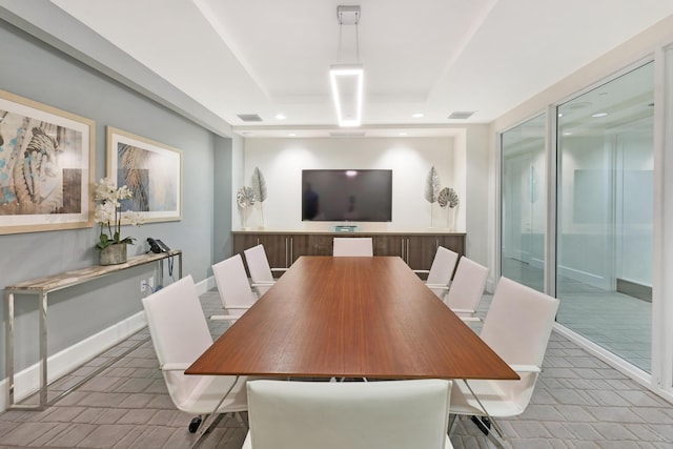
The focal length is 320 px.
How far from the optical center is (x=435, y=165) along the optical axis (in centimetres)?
560

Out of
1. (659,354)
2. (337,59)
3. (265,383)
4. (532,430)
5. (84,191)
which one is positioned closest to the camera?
(265,383)

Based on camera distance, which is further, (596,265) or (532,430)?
(596,265)

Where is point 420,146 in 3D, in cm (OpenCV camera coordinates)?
(145, -135, 560)

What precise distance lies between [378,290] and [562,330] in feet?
8.34

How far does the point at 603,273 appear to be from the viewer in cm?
304

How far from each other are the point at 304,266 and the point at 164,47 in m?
2.19

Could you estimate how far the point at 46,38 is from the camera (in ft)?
7.11

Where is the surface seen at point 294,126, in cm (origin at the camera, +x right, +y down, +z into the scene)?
(-67, -158, 520)

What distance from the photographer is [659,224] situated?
2.28 metres

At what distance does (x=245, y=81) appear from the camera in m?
3.44

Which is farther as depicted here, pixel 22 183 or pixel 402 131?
pixel 402 131

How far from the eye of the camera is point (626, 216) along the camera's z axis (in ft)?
8.86

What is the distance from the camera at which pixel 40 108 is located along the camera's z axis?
2.26 meters

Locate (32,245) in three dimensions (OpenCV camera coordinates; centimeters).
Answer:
(-212, 15, 225)

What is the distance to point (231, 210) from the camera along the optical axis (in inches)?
206

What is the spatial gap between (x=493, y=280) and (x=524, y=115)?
91.0 inches

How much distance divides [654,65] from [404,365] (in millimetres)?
2938

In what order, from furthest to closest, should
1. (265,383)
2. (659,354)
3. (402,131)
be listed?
(402,131) → (659,354) → (265,383)

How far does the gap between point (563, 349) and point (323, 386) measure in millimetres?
3224

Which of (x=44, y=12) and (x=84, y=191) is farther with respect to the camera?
(x=84, y=191)

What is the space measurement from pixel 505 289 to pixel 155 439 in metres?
2.11

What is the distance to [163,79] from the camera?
3.36 meters
